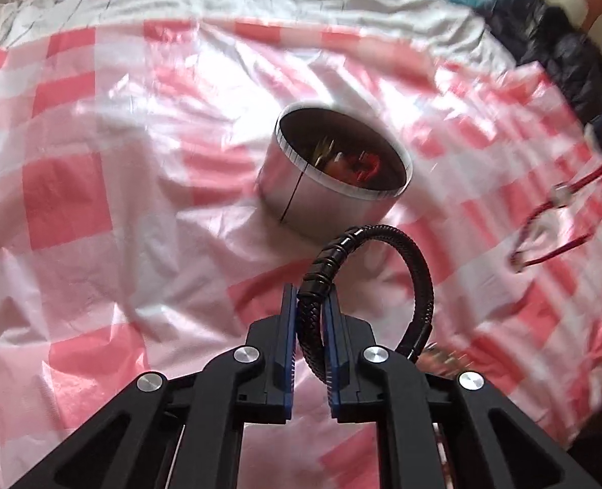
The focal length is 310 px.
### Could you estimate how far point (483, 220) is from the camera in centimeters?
Roughly 27.9 cm.

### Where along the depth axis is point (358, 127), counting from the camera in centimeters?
Roughly 23.1 cm.

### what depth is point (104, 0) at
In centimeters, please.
Roughly 28.3 cm.

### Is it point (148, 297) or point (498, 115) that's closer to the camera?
Point (148, 297).

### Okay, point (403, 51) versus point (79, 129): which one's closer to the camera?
Point (79, 129).

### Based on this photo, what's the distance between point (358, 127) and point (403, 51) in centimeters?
Roughly 26.4 cm.

